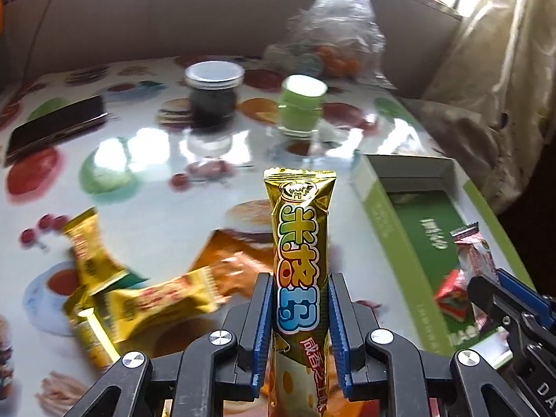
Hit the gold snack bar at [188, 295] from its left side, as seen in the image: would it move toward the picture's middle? Yes.
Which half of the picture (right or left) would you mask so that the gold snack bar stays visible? Right.
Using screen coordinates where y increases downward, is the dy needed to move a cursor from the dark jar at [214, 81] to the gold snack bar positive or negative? Positive.
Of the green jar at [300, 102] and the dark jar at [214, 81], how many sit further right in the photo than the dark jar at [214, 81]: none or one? One.
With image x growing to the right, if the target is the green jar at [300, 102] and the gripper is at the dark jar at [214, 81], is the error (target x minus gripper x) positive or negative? Positive.
